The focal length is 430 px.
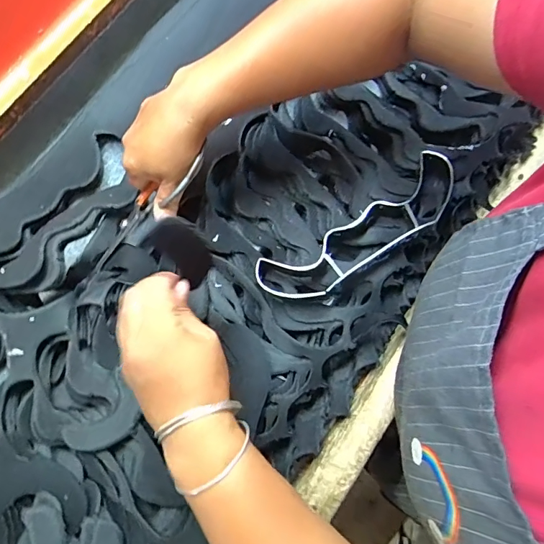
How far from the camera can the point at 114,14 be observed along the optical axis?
0.481 m

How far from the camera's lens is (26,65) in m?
0.436

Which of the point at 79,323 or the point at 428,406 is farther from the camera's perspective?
the point at 79,323

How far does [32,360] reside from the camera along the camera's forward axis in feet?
1.409

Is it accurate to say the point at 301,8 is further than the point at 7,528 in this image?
No

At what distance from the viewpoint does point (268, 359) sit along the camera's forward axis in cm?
44.4

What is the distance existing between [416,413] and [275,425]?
0.165m

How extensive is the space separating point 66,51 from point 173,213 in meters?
0.220

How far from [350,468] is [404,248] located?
0.232 meters

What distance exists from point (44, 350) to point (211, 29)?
430 mm

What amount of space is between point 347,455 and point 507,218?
0.279 m

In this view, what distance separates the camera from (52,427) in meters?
0.429

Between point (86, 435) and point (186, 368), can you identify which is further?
point (86, 435)

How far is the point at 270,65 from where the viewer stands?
342 millimetres

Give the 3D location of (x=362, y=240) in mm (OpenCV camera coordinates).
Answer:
(98, -34, 464)

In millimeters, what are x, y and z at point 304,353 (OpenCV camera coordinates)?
(33, 84, 439)

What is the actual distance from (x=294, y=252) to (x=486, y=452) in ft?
0.963

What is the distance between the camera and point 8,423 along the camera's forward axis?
436 mm

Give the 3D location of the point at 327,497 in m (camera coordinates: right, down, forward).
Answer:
(0.055, 0.222, 0.419)

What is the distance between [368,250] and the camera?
47.1cm

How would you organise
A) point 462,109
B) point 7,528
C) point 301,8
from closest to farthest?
point 301,8 → point 7,528 → point 462,109

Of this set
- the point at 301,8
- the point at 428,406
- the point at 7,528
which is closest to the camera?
the point at 428,406

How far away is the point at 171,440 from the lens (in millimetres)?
307
